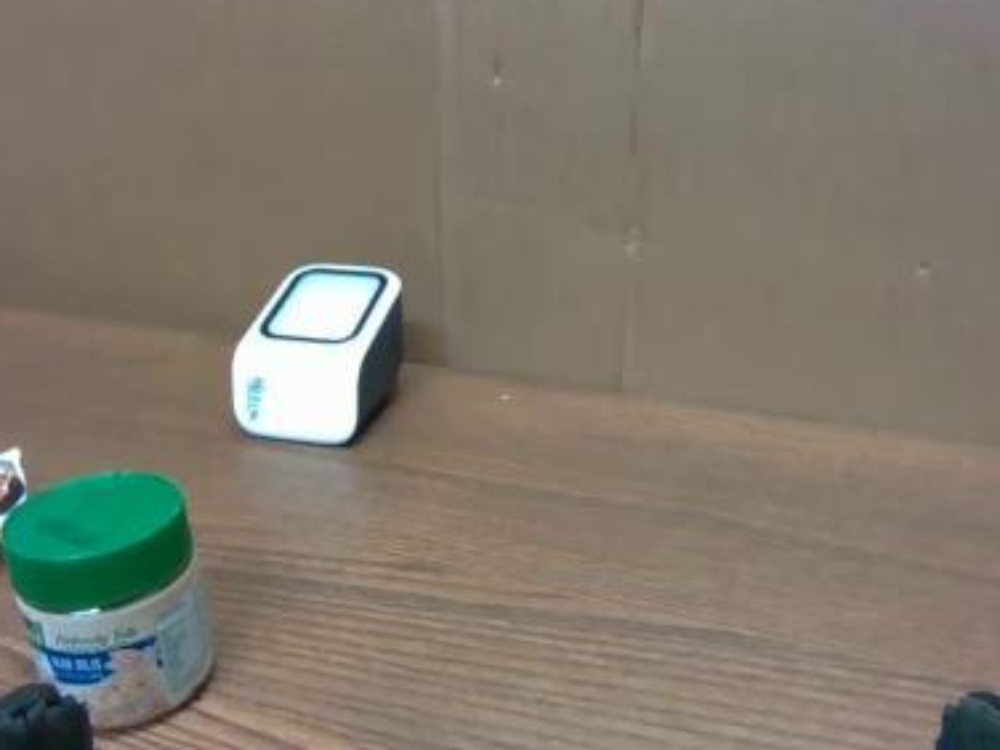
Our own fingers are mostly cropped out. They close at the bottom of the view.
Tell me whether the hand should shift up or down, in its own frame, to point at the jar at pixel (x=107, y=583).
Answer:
down
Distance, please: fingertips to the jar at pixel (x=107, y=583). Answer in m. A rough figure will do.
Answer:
0.27 m
